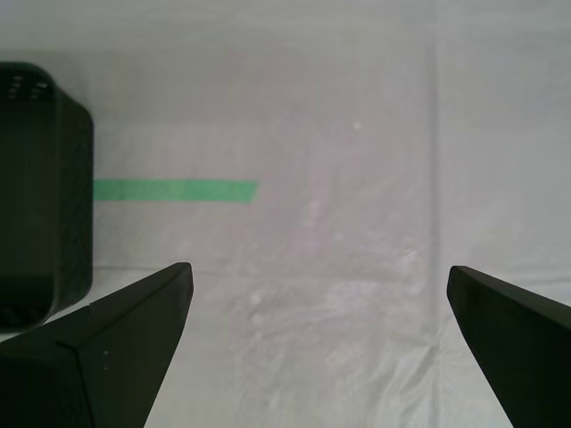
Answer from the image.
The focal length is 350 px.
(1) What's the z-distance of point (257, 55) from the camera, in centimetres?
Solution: ~31.3 centimetres
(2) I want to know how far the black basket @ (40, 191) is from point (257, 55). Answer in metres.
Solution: ~0.225 metres
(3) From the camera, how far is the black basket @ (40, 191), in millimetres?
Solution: ~296 millimetres
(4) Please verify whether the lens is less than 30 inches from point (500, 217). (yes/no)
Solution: yes
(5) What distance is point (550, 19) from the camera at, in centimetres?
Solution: ~32.9 centimetres
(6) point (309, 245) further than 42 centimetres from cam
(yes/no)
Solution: no
